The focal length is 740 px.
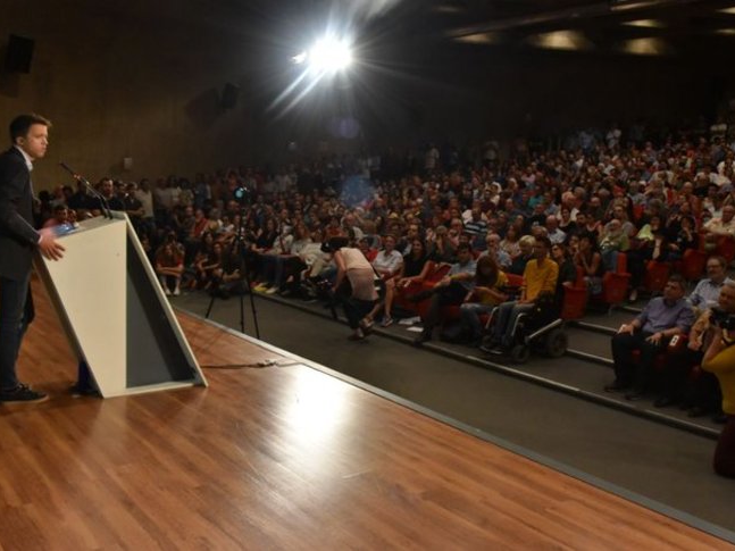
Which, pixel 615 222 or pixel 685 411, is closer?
pixel 685 411

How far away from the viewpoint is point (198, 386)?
11.0ft

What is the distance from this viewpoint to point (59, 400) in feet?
10.1

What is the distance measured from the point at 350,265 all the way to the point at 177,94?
23.5 ft

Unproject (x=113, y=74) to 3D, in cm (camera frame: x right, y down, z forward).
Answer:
(-382, -302, 1115)

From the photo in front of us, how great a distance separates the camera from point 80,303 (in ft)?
9.62

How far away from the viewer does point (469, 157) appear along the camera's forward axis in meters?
14.1

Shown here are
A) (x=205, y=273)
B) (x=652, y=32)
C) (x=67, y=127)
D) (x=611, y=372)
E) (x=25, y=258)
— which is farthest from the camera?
(x=652, y=32)

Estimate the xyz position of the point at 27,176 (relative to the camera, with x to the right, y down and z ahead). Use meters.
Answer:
(-1.28, -0.37, 2.79)

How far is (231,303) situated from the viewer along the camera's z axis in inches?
285

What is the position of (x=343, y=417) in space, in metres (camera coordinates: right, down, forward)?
(-0.10, 0.58, 3.04)

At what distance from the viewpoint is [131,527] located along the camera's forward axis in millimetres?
2019

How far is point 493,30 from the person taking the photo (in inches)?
462

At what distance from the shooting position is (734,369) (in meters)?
3.12

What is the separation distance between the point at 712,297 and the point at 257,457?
3.15 meters

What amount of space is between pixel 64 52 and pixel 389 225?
19.6 ft

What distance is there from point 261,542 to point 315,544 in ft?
0.47

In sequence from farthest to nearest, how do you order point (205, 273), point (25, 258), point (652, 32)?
point (652, 32) > point (205, 273) > point (25, 258)

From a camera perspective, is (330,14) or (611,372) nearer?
(611,372)

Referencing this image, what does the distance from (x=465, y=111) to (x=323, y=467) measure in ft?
42.4

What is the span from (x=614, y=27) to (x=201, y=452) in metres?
12.4

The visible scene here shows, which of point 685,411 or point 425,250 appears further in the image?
point 425,250

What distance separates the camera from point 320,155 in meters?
13.4
